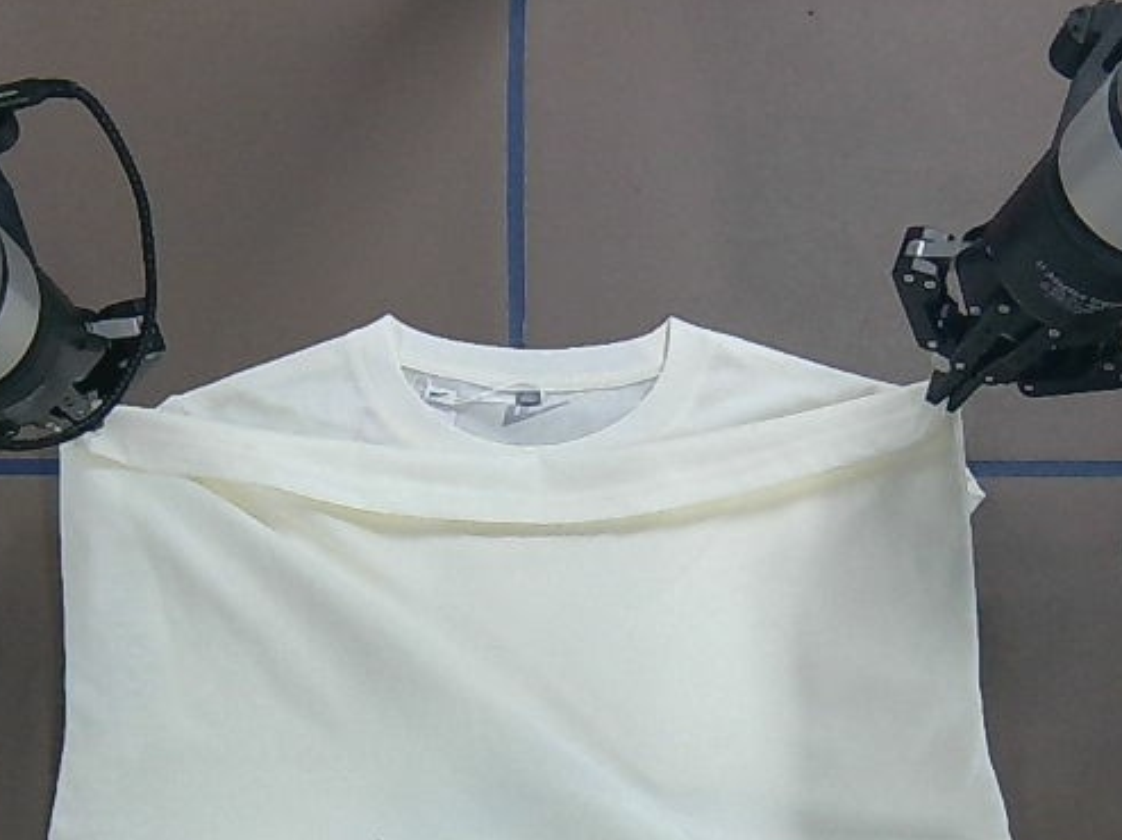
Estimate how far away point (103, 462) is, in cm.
82.9
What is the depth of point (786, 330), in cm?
93.3
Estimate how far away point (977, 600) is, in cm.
83.9
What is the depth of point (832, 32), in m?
1.02
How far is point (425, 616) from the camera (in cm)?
85.1
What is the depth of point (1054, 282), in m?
0.66
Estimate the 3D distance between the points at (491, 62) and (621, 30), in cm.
8.8
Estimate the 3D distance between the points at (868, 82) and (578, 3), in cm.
19.3
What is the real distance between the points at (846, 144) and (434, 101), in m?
0.26
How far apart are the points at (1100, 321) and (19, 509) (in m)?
0.58
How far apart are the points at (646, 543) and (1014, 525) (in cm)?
20.9
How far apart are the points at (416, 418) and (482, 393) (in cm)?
4.0
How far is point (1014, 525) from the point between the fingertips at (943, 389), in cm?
11.1
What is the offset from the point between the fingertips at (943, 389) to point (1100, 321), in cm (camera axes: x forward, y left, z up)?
-14.1, -3.2, 0.5
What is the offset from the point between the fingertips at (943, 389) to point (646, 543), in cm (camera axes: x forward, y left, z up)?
5.0, 15.1, -7.6
